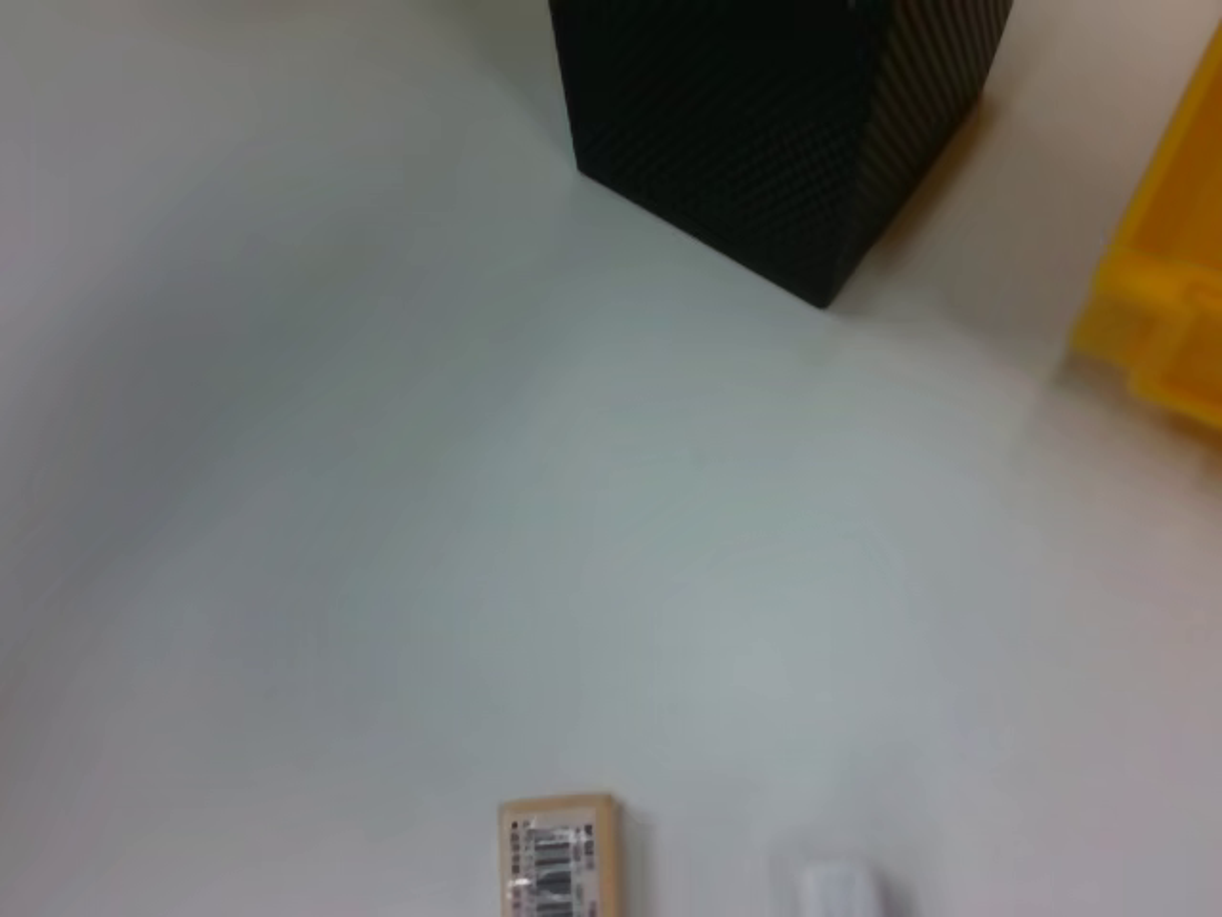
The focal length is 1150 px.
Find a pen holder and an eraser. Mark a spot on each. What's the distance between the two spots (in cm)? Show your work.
Pen holder: at (783, 115), depth ≈ 21.1 cm
Eraser: at (558, 862), depth ≈ 21.5 cm
Difference across the image ≈ 14.3 cm
Depth difference = 21.5 − 21.1 = 0.4 cm
Straight-line distance = √(difference across the image² + depth difference²) = √(14.3² + 0.4²) = 14.3 cm
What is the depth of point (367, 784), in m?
0.234
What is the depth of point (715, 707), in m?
0.235
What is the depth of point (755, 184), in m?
0.236
